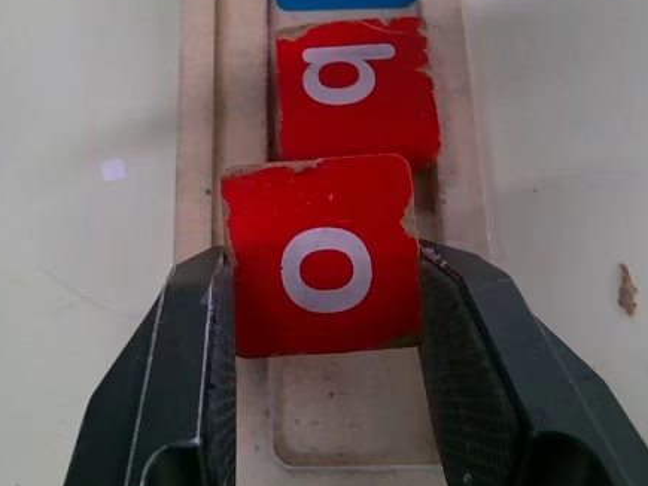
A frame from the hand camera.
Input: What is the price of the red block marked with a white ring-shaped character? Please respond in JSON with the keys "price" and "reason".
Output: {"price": null, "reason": "The price cannot be determined from the photo."}
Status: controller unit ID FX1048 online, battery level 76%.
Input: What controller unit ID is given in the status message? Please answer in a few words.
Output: FX1048
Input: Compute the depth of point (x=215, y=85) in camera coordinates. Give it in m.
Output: 0.124 m
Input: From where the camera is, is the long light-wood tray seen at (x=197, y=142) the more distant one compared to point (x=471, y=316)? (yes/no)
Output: yes
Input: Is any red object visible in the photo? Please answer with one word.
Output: Yes
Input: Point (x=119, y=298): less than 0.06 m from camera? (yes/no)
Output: no
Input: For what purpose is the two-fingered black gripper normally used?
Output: Grasping and holding objects.
